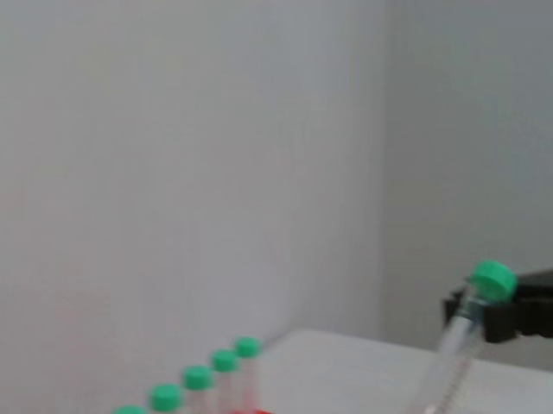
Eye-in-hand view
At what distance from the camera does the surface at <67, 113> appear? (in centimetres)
43.6 cm
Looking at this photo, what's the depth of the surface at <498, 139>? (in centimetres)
98.9 cm
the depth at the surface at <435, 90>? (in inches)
40.8 in
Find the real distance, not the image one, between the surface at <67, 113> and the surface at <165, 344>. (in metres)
0.264 m
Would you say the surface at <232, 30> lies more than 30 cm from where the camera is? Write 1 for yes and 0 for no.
1
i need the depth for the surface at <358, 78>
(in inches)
37.8 in
